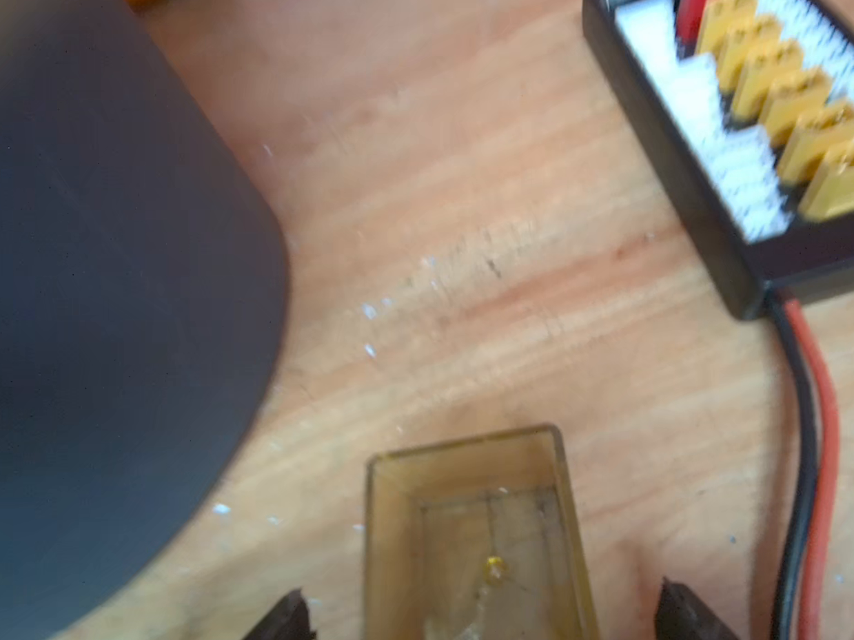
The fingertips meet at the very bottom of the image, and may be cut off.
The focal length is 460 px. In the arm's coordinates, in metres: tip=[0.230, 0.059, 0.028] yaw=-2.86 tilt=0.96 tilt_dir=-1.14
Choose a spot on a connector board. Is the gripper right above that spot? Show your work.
Connector board: at (753, 90)
Spot straight below the gripper: (504, 612)
Offset right in the picture ~ 0.083 m
Offset up in the picture ~ 0.132 m
Picture right, in the arm's axes = (cos(yaw), sin(yaw)) = (cos(-2.86), sin(-2.86)) = (-0.961, -0.278)
Picture up, in the arm's axes = (-sin(yaw), cos(yaw)) = (0.278, -0.961)
Move = offset right * picture right + offset up * picture up = 0.083 * (-0.961, -0.278) + 0.132 * (0.278, -0.961) = (-0.043, -0.150) m
Goal = tip + move = (0.230, 0.059) + (-0.043, -0.150) = (0.187, -0.091) m
Distance to move = sqrt((-0.043)**2 + (-0.150)**2) = 0.156 m
Lined up (within 0.02 m)? 0.156 >= 0.02, so no
